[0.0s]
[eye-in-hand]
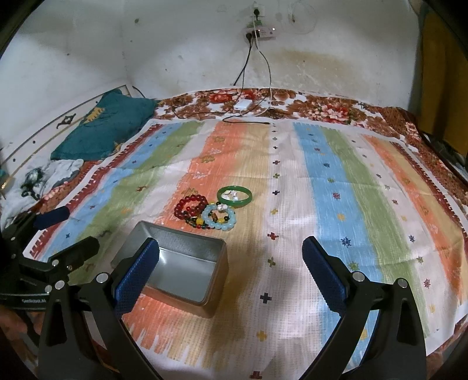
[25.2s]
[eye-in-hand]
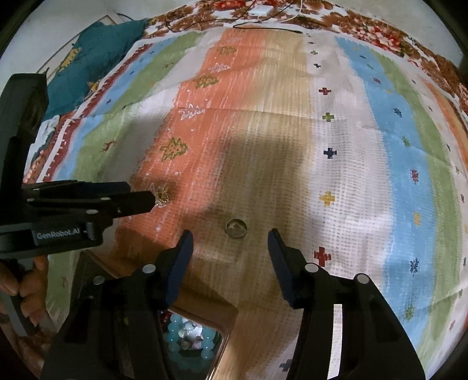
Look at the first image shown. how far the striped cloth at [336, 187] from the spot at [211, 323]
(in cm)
38.0 cm
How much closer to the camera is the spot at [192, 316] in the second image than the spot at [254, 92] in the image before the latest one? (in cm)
85.0 cm
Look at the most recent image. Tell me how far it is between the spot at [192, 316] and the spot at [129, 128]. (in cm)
28.6 cm
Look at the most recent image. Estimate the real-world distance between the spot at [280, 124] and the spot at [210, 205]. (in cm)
12.9 cm
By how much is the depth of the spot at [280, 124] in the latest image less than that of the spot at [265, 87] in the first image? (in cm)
72.5 cm
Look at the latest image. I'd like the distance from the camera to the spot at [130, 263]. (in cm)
16.2 cm
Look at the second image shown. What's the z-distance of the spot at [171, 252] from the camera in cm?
9.0 cm
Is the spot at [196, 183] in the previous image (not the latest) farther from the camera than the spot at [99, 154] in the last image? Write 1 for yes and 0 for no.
1
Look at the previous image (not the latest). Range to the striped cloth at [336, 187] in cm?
37.8 cm
